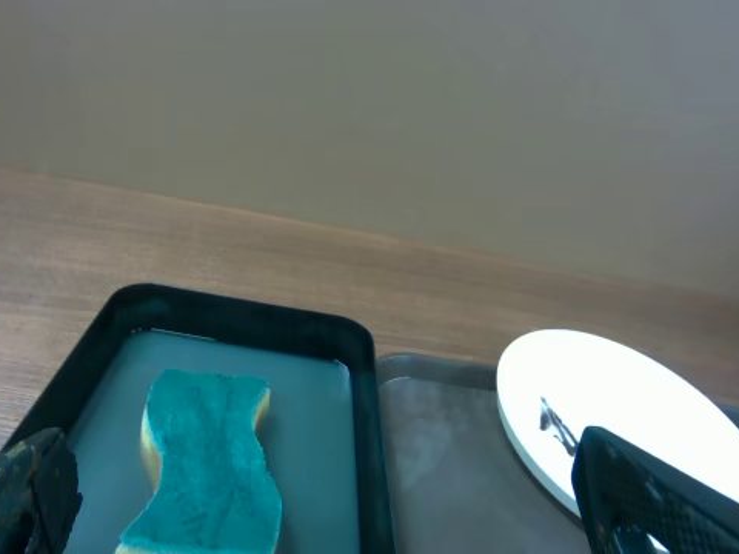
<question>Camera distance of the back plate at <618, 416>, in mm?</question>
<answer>404</answer>
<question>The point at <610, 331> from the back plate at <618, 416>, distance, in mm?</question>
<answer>169</answer>
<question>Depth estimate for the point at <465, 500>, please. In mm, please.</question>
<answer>308</answer>
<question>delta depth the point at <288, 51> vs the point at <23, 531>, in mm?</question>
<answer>440</answer>
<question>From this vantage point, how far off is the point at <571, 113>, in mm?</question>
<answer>575</answer>
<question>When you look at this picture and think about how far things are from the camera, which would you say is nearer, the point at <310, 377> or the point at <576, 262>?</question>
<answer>point at <310, 377></answer>
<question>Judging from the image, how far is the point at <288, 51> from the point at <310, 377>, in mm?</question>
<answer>347</answer>
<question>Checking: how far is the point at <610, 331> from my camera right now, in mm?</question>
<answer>553</answer>
